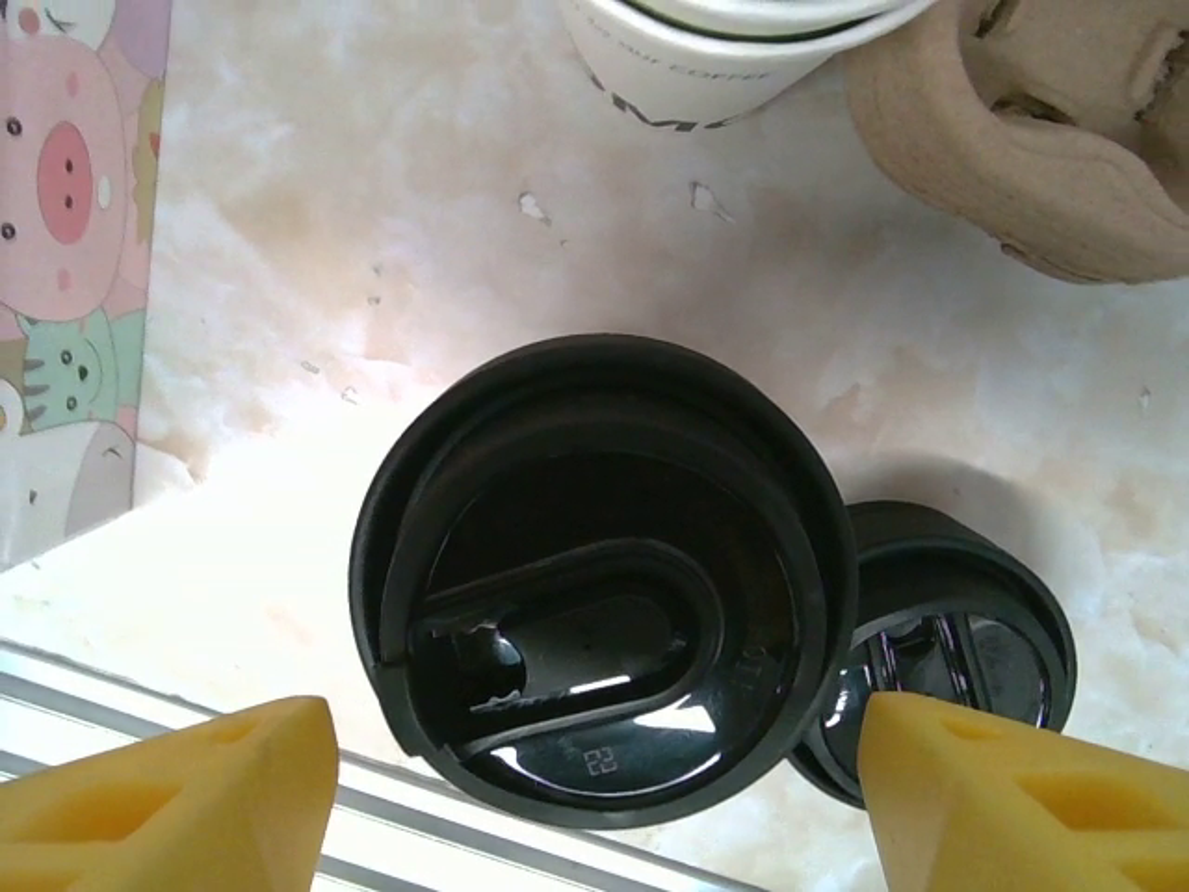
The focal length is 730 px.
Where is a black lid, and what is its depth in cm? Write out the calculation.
Pixel: (604, 580)
Endpoints: (379, 471), (823, 693)
Span in pixels = √((823 - 379)² + (693 - 471)²) = 496 px
Real span ≈ 8.1 cm
Depth = focal length · real span / span in pixels = 730 · 8.1 / 496 = 11.9 cm
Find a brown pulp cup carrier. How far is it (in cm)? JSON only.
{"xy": [1071, 166], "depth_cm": 14.2}
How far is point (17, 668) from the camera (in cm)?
24.7
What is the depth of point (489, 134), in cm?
21.4
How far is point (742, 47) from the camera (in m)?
0.109
